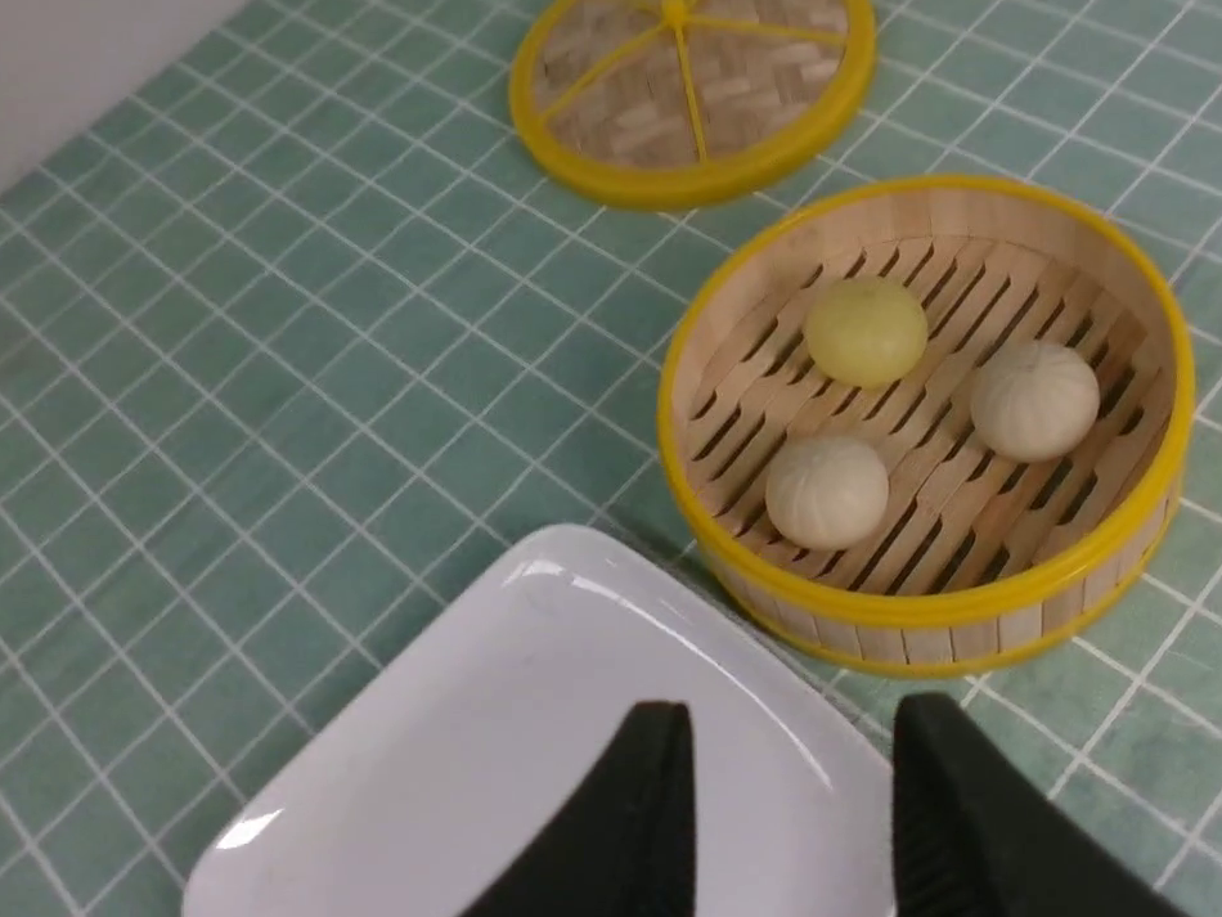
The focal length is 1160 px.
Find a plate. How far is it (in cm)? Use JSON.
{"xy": [428, 782], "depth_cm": 51.1}
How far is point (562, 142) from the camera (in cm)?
71.4
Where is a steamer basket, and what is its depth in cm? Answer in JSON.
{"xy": [1006, 551], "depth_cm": 49.6}
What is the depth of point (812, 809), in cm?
46.7
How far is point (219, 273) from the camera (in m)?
0.740
